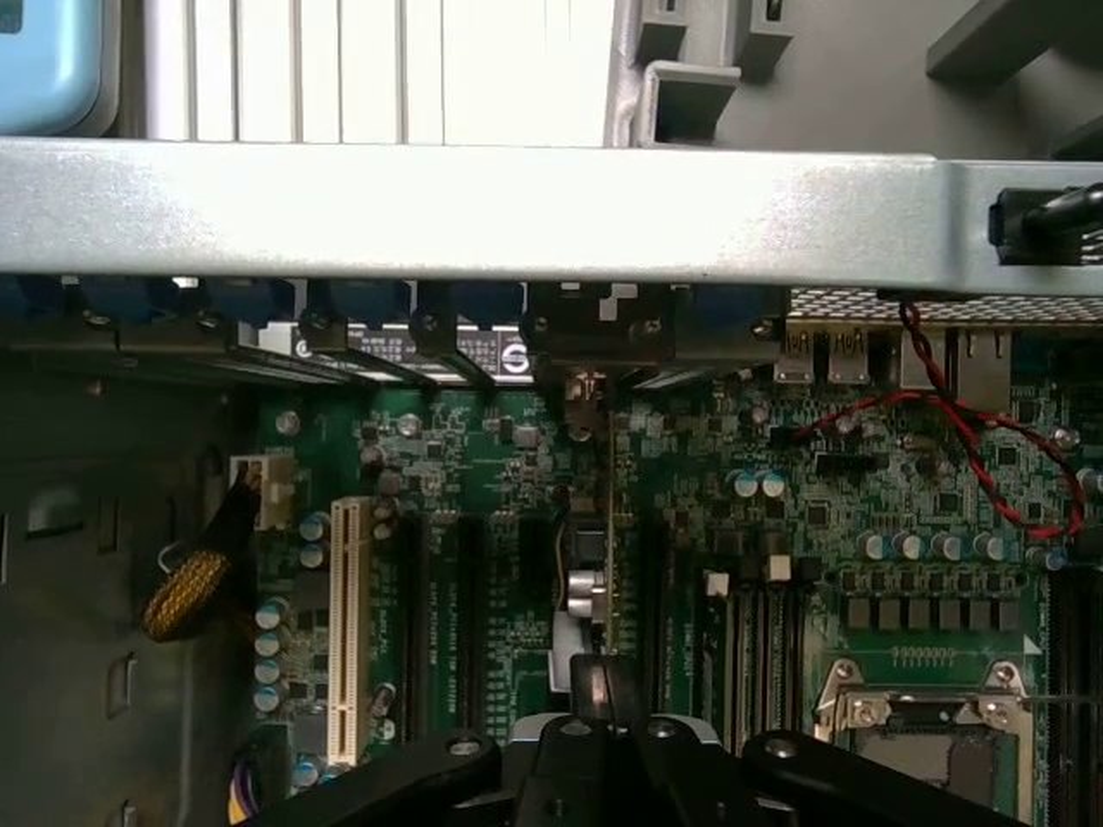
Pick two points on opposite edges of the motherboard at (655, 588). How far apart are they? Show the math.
Actual span: about 27.6 cm
Edge pixels: (257, 572), (1053, 605)
Span in the image = sqrt((1053 - 257)^2 + (605 - 572)^2) = 797 px
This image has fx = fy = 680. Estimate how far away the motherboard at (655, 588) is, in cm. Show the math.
Distance = focal length * actual span / span in the image = 680 * 27.6 / 797 = 23.5 cm
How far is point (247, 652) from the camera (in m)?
0.23
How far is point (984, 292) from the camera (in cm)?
8.5
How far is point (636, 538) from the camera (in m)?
0.23
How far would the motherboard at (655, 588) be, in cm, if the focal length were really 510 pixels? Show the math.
Distance = focal length * actual span / span in the image = 510 * 27.6 / 797 = 17.7 cm
